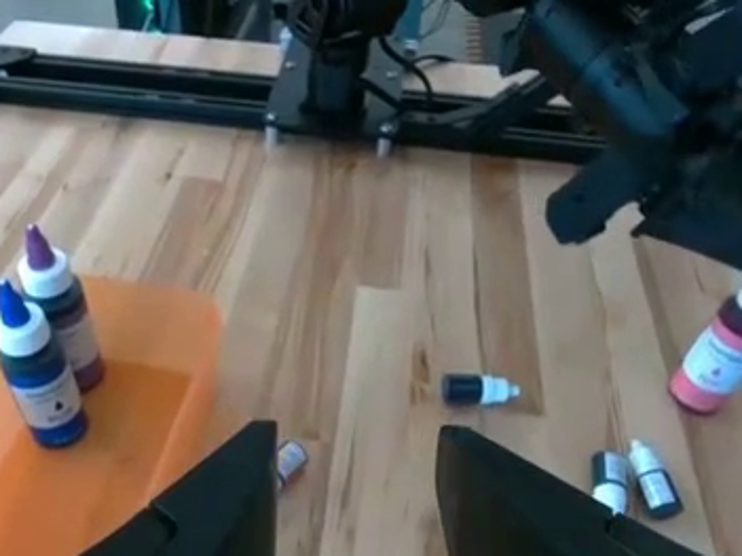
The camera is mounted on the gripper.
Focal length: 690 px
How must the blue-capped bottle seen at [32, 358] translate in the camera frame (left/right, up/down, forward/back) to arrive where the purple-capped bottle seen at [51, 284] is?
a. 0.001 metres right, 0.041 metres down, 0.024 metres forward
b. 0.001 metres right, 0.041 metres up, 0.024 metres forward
b
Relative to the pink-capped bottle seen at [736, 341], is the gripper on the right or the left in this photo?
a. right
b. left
b
